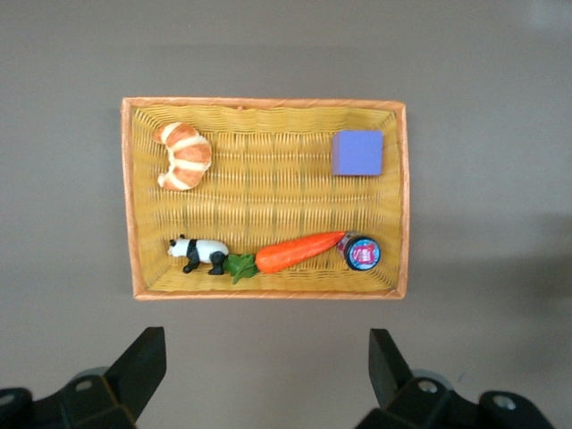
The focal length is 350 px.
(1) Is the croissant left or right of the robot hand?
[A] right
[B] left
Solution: B
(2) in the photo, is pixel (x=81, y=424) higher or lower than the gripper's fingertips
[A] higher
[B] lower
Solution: B
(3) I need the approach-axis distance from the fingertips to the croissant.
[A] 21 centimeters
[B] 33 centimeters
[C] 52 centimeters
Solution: B
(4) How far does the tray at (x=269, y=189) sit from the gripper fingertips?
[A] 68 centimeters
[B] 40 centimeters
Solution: B
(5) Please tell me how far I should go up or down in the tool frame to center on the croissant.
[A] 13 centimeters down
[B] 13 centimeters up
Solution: B
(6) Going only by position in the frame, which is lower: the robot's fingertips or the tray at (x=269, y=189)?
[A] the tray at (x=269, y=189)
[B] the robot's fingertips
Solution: B
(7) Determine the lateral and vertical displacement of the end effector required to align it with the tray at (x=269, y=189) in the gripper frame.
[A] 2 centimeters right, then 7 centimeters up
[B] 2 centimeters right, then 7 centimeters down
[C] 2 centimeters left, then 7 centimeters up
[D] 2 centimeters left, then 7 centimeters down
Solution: C
